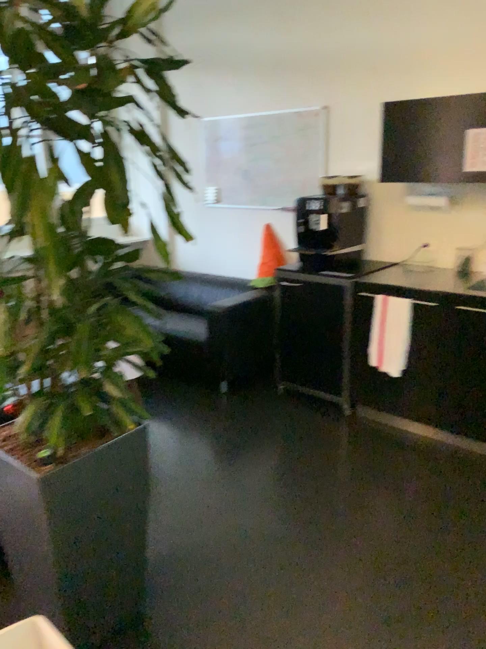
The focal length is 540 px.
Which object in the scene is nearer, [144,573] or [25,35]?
[25,35]

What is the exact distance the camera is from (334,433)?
3.22m

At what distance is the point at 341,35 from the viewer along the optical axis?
11.0 feet

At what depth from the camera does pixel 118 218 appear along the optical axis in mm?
1411

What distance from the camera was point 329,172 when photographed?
3.74 m

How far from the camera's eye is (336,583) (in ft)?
6.78

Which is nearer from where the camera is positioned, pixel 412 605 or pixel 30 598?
pixel 30 598

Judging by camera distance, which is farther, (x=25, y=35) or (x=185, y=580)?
(x=185, y=580)

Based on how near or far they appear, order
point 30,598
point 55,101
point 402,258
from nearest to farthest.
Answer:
point 55,101 → point 30,598 → point 402,258

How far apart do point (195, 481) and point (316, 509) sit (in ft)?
2.10

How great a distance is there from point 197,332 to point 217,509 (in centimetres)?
142

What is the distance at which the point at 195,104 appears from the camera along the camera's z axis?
437cm

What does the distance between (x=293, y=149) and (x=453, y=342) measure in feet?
6.08

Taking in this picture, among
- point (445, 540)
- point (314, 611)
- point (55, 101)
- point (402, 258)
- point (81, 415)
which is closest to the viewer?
point (55, 101)

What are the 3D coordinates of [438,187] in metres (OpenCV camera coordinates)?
(1.19, -0.79, 3.25)

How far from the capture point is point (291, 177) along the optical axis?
394 cm

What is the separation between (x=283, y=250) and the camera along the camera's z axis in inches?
162

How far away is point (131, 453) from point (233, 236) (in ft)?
9.49

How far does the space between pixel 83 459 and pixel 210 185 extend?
3.19m

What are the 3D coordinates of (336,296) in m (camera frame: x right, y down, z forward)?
(0.57, -0.13, 3.25)

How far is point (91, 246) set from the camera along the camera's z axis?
161 cm

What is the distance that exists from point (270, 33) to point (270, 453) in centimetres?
273

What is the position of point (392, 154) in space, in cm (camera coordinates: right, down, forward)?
(86, -93, 307)
